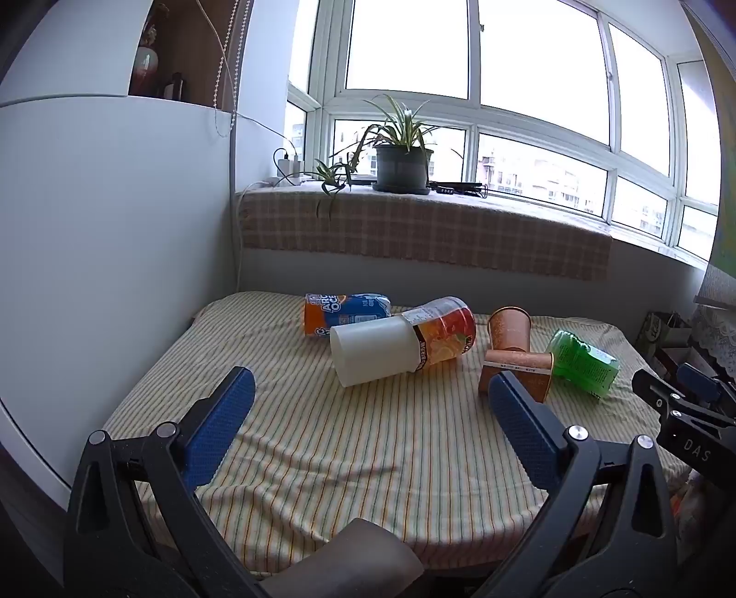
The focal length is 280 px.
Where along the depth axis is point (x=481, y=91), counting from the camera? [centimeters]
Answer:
102.2 cm
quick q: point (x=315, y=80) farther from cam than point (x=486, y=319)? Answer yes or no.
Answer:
Yes
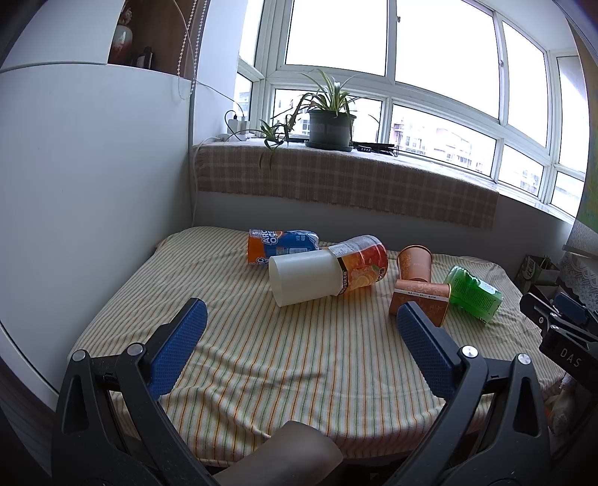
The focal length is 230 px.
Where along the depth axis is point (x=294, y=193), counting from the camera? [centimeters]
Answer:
58.8 cm
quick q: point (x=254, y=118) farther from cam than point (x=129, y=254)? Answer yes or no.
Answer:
Yes
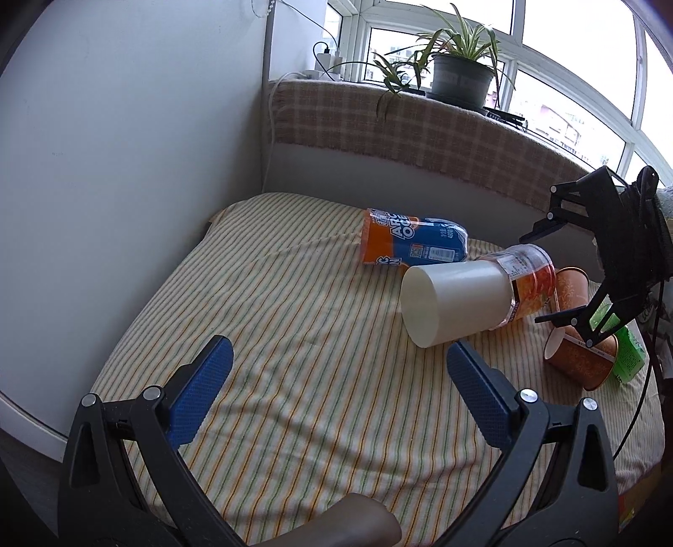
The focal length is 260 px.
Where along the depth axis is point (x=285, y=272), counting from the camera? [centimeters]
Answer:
27.9 cm
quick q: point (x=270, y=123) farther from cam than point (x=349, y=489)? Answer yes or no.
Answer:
Yes
